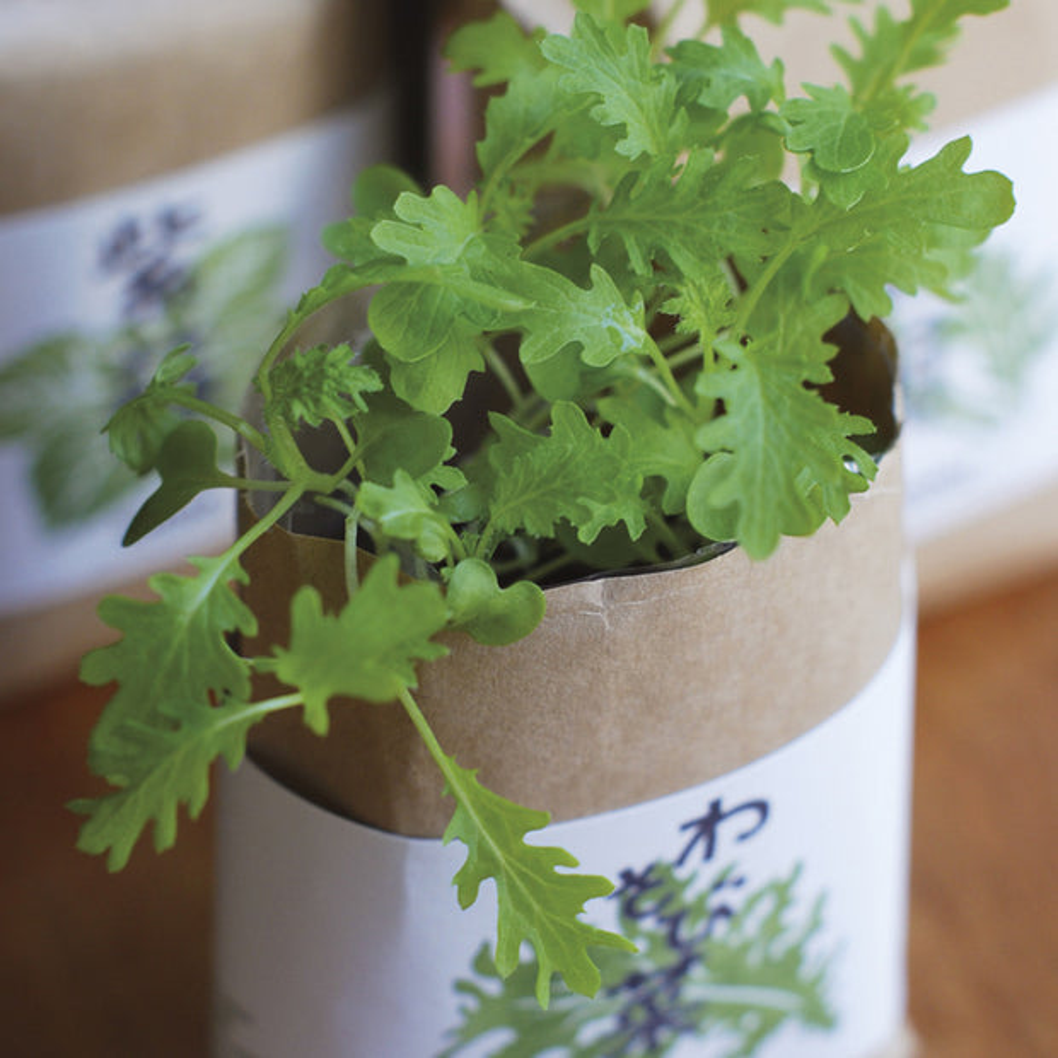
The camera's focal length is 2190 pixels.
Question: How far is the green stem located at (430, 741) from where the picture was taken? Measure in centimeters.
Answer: approx. 25.8 cm

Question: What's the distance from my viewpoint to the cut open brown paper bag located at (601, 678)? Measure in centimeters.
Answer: approx. 28.0 cm

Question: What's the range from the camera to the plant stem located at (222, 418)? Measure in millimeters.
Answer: approx. 270 mm

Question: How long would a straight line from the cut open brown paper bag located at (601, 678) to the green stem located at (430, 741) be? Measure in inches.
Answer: approx. 1.2 in

